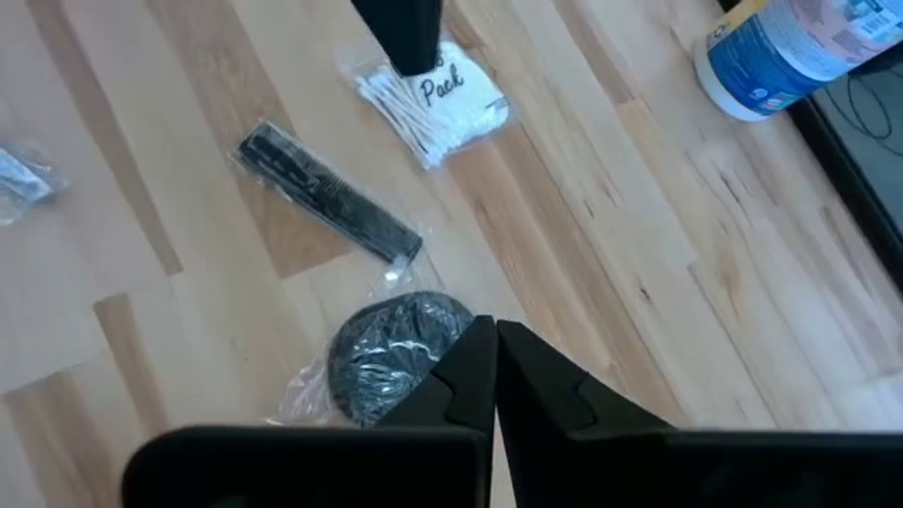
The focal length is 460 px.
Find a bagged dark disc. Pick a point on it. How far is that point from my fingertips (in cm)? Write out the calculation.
Where the fingertips would meet: at (497, 334), depth ≈ 10.9 cm
Bagged dark disc: at (392, 340), depth ≈ 27.0 cm
Forward = object depth - fingertip depth = 27.0 - 10.9 = 16.1 cm
Right of the fingertips ≈ -4.6 cm
Down from the fingertips ≈ 3.1 cm
Straight-line distance = √(forward² + right² + down²) = √(16.1² + (-4.6)² + 3.1²) = 17.0 cm
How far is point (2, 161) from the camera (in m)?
0.23
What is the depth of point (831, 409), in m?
0.39
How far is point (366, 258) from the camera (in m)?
0.28
